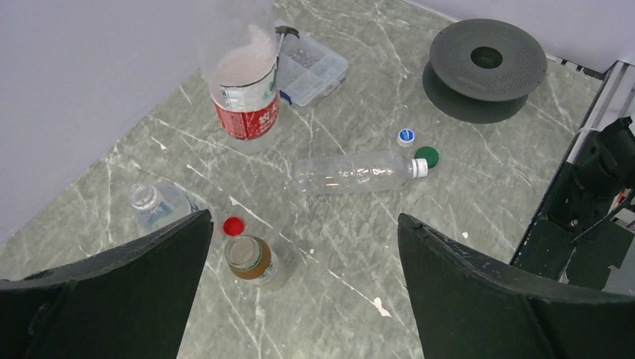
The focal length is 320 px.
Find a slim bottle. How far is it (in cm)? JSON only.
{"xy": [376, 171], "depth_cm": 54.4}
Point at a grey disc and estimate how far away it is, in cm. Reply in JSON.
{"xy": [488, 60], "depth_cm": 58.9}
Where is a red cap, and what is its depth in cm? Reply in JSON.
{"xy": [232, 226], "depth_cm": 54.1}
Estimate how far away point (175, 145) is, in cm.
62.6
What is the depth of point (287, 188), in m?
0.568
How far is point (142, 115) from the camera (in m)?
0.662
